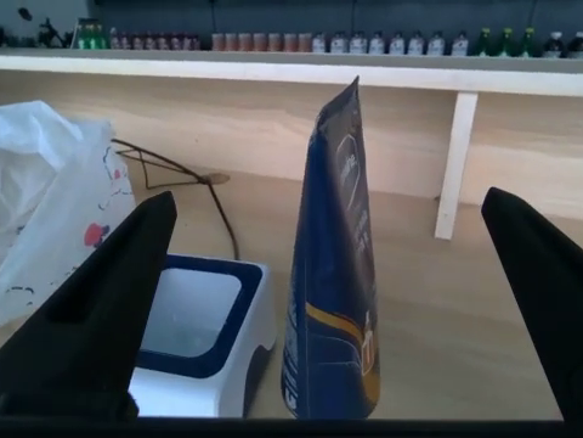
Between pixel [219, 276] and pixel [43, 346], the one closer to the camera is pixel [43, 346].
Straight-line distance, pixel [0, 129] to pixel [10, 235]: 124 millimetres.
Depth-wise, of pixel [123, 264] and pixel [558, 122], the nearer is pixel [123, 264].
